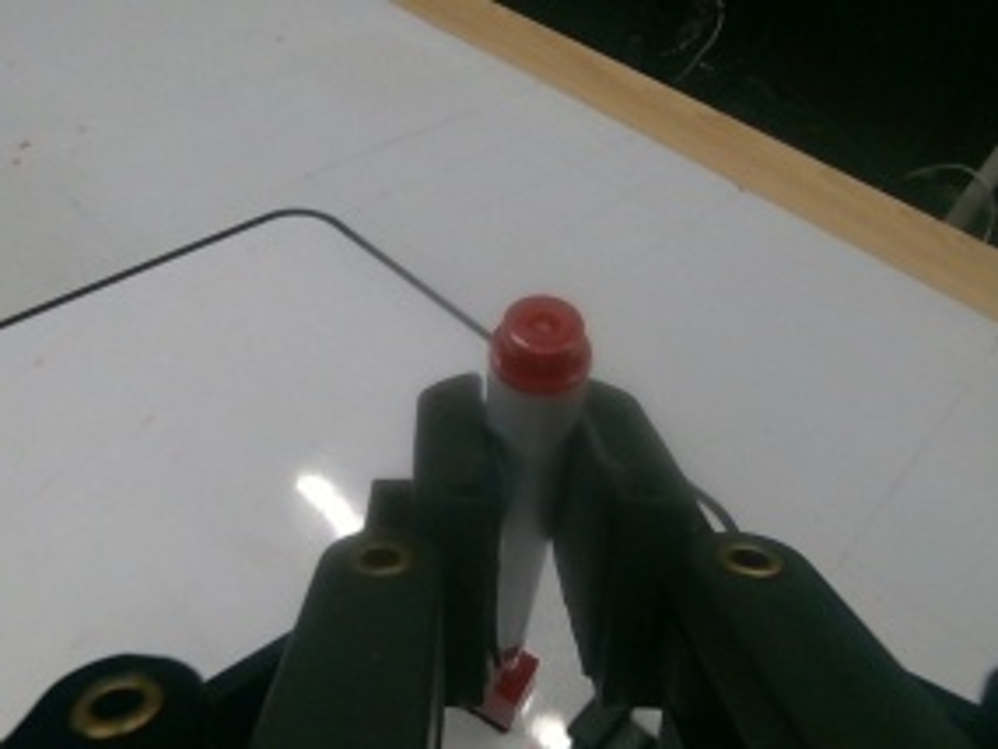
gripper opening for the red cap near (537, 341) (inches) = 0.4
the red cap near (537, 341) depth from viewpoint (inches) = 3.3
